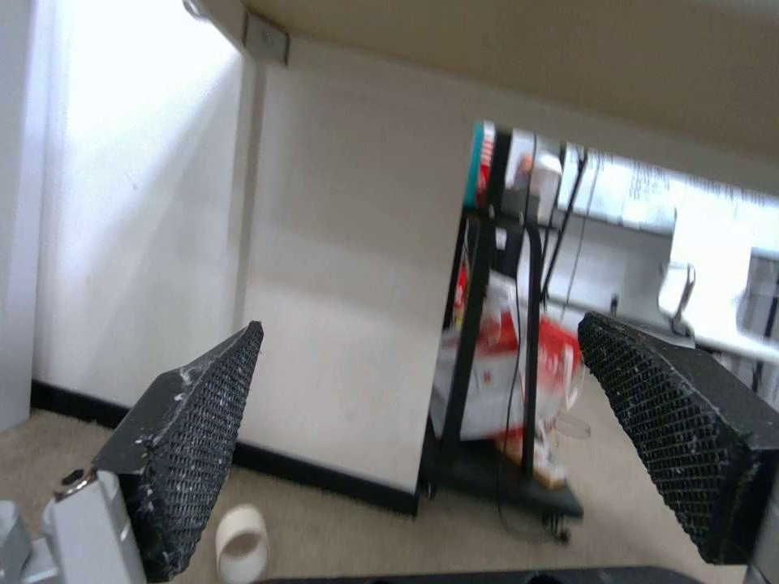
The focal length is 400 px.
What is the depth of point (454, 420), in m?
0.971
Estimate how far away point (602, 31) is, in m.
0.457
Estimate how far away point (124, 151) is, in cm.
81.7
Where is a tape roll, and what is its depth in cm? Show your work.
Pixel: (242, 536)
Edges: (216, 545), (268, 543)
Apparent size = sqrt((268 - 216)**2 + (545 - 543)**2) = 52 px
Physical size ~ 7.8 cm
Distance = focal length * physical size / apparent size = 400 * 7.8 / 52 = 60.0 cm
